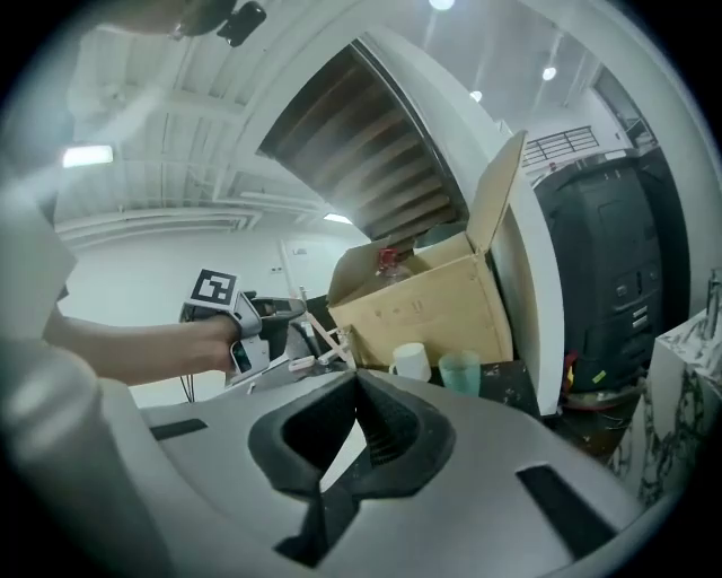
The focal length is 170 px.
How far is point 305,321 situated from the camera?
1.140 metres

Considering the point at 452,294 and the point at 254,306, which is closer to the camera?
the point at 254,306

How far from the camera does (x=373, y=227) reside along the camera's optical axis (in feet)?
7.884

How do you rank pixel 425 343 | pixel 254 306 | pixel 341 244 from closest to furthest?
pixel 254 306
pixel 425 343
pixel 341 244

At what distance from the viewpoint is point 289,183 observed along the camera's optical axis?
204.7 cm

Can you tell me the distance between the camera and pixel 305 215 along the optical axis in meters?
2.821

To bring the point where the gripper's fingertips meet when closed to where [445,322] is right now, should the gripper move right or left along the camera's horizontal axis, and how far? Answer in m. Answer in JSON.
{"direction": "right", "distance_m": 0.212}

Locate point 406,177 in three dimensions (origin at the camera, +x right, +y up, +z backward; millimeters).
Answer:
(512, 1137, -1595)

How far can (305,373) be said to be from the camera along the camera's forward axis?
662 millimetres

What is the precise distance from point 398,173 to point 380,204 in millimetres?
485

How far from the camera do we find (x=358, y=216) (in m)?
2.256

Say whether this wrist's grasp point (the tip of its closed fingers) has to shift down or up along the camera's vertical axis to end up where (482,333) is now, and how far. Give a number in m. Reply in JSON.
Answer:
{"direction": "down", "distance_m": 0.058}

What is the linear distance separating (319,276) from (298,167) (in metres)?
2.037

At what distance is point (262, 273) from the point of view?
7.923ft

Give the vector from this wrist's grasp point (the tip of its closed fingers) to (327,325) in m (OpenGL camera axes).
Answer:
(-0.214, -0.239, -1.091)

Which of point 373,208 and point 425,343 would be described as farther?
point 373,208

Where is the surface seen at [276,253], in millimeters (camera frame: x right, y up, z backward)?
(-1372, 536, -2693)

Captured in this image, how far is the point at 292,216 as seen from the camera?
9.887 feet

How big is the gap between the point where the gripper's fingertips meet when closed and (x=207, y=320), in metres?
0.196

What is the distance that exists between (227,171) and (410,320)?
6.792 feet

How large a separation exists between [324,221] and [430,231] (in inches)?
120.11

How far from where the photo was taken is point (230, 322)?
0.183 metres

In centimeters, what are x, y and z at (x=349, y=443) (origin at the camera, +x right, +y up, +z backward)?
(-1.9, -32.0, -27.2)

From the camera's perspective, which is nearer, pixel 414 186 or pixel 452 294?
pixel 452 294

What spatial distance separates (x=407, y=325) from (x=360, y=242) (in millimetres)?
4389

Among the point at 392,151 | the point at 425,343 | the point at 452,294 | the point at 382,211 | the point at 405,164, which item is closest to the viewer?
the point at 452,294

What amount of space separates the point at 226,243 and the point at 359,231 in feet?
11.245
